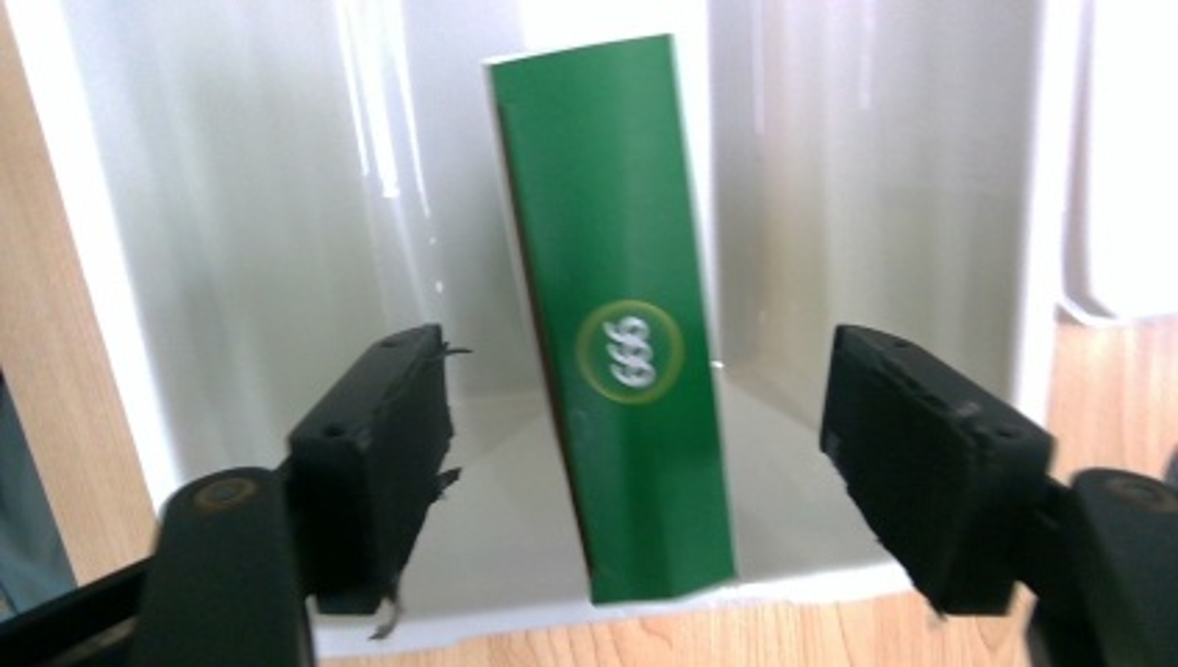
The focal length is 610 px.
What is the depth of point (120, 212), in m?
0.106
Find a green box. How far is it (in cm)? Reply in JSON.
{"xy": [587, 101], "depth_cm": 9.1}
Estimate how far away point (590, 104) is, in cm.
9.1
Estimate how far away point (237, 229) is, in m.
0.154
